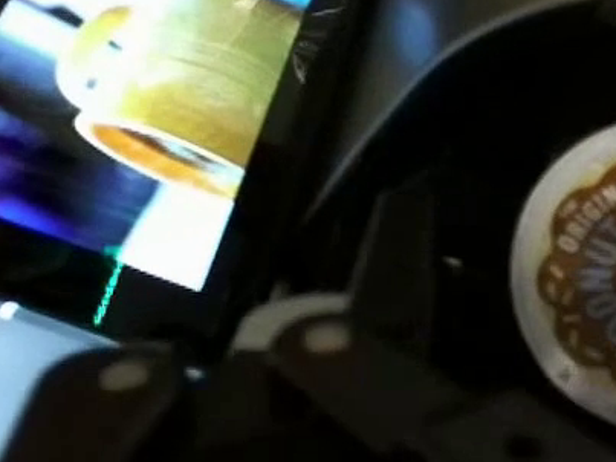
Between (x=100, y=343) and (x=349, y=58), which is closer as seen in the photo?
(x=100, y=343)

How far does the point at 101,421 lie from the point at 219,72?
152mm

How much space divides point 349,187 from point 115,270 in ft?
0.153

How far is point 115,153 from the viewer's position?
0.771 ft

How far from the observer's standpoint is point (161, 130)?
0.240 meters

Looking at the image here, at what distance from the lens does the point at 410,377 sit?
109mm

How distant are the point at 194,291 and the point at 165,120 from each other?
0.038m

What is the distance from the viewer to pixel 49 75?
237mm

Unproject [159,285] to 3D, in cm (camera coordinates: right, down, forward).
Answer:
(-2.7, 1.0, 22.6)

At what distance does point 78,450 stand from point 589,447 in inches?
1.72

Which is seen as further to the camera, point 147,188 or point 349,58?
point 349,58

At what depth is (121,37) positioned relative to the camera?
246 millimetres

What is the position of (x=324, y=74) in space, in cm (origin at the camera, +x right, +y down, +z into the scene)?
(0.4, -3.6, 25.9)

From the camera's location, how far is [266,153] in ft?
0.806

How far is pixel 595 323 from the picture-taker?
182 mm

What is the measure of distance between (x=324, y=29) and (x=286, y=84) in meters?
0.020

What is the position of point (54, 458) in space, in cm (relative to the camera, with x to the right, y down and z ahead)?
(-2.1, 1.9, 10.4)

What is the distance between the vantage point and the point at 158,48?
24.8cm

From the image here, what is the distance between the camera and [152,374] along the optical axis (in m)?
0.113

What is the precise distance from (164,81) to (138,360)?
0.138 metres
